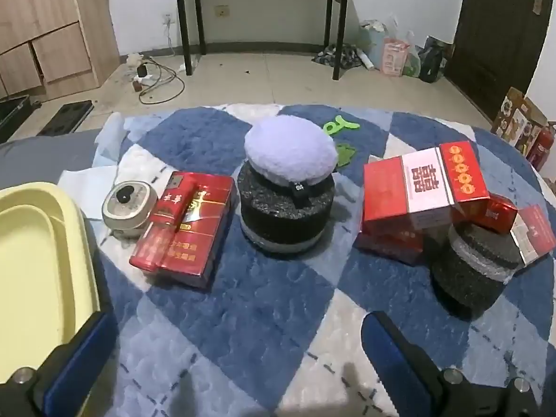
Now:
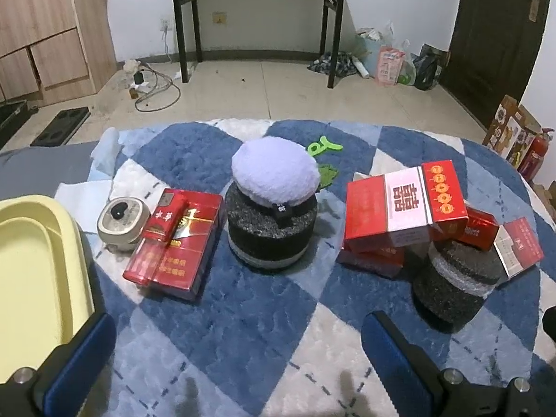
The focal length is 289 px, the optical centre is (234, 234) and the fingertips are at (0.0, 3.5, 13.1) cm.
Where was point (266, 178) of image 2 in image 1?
[281, 156]
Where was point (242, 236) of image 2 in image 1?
[256, 218]
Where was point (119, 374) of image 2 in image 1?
[125, 367]
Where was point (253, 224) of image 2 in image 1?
[269, 204]
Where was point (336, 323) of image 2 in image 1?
[355, 310]
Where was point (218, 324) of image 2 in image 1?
[231, 312]
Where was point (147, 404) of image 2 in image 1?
[155, 400]
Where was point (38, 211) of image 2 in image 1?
[40, 198]
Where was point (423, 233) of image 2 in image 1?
[444, 214]
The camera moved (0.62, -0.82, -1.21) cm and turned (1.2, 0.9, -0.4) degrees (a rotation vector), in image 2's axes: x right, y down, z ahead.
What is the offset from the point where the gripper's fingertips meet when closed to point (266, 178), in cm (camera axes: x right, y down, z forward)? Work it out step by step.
Match in image 1: (281, 156)
Lens distortion: too large to triangulate
Estimated depth ≈ 18.7 cm
Right of the camera = (x - centre x) × depth / focal length = (266 - 234) × 18.7 / 289 = 2.1 cm
Down from the camera = (y - centre y) × depth / focal length = (178 - 234) × 18.7 / 289 = -3.6 cm
From the fingertips = (right, down, depth) - fingertips = (2.1, -3.6, 18.7) - (0.0, 3.5, 13.1) = (2.1, -7.1, 5.6) cm
Between the fingers? no
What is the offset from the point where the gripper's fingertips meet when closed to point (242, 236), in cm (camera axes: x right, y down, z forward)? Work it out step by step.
Match in image 1: (256, 218)
Lens distortion: small
Corrected for the turn = (256, 218) rotated by (-1.2, -0.9, 0.4) degrees = (252, 224)
Parallax in y = 224 - 236 = -12 px
Pixels from centre = 224 - 234 = -10 px
Depth = (focal length × move down - pixels from centre × move ahead) / parallax = (289 × (-0.82) - (-10) × (-1.21)) / (-12) = (-236.98 - 12.1) / (-12) = -249.08 / (-12) = 20.8 cm
Right of the camera = (x - centre x) × depth / focal length = (242 - 234) × 20.8 / 289 = 0.6 cm
Down from the camera = (y - centre y) × depth / focal length = (236 - 234) × 20.8 / 289 = 0.1 cm
From the fingertips = (right, down, depth) - fingertips = (0.6, 0.1, 20.8) - (0.0, 3.5, 13.1) = (0.6, -3.4, 7.7) cm
Between the fingers? no
